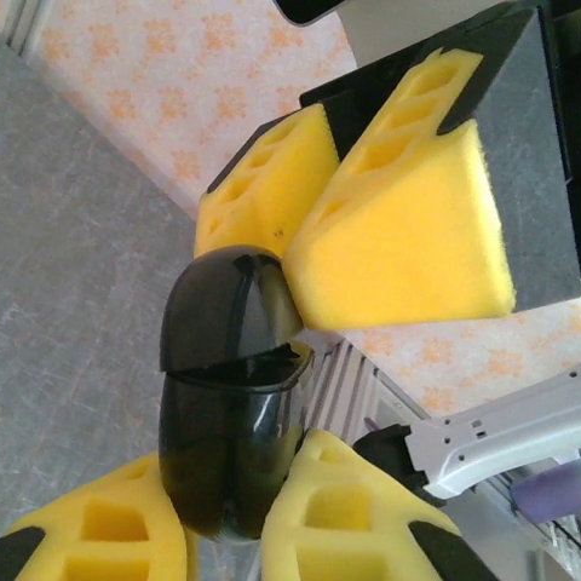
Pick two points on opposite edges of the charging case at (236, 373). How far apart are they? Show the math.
Real size ~ 4.4 cm
Edges: (234, 535), (238, 247)
Size in the image = sqrt((238 - 234)**2 + (535 - 247)**2) = 288 px
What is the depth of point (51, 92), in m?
0.73
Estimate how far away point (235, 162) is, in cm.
13.5
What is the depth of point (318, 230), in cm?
8.0
